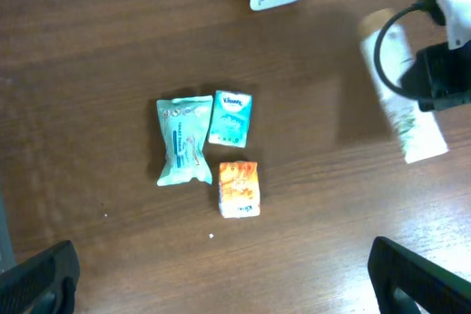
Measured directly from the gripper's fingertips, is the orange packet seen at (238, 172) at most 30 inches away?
yes

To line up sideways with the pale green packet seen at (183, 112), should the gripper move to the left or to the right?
left

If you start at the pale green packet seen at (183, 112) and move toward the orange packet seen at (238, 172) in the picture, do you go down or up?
down

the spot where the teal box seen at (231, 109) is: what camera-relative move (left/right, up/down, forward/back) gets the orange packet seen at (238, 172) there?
0.3 inches left; 3.5 inches up; 0.2 inches forward

